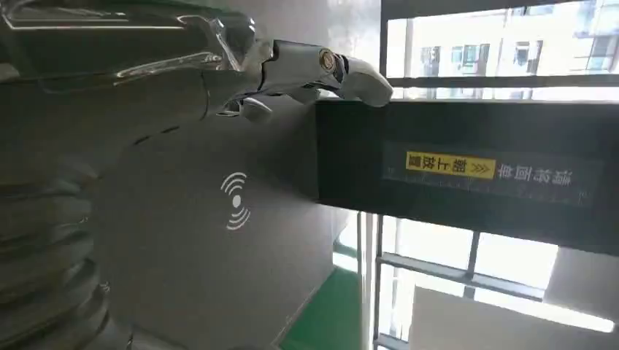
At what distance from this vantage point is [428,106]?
1.124 ft

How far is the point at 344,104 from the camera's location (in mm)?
390

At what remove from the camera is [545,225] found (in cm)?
31.8

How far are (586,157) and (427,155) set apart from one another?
0.468ft

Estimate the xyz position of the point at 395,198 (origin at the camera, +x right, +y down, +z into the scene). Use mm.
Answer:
(99, 27, 387)

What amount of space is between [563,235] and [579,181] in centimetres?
5.8

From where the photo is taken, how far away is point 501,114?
0.311 m

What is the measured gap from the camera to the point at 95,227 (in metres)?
0.171

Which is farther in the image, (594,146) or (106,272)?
(594,146)

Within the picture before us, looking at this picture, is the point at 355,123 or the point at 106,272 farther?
the point at 355,123

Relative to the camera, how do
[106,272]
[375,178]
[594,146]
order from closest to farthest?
[106,272]
[594,146]
[375,178]

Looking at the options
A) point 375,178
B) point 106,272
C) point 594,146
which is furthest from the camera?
point 375,178

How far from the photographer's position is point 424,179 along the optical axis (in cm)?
36.3

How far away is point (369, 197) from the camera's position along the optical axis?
40.4cm

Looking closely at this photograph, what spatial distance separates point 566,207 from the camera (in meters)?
0.306

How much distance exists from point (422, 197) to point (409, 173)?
0.106ft

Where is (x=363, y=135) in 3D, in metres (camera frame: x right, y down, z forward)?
(0.059, -0.050, 0.386)

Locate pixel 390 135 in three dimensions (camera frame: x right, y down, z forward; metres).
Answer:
(0.089, -0.048, 0.370)

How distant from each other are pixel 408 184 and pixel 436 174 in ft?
0.115

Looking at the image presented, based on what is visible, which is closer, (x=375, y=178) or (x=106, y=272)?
(x=106, y=272)

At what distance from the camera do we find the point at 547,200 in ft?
1.022

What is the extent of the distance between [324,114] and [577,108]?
26.0 centimetres

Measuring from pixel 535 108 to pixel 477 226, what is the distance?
0.136 m
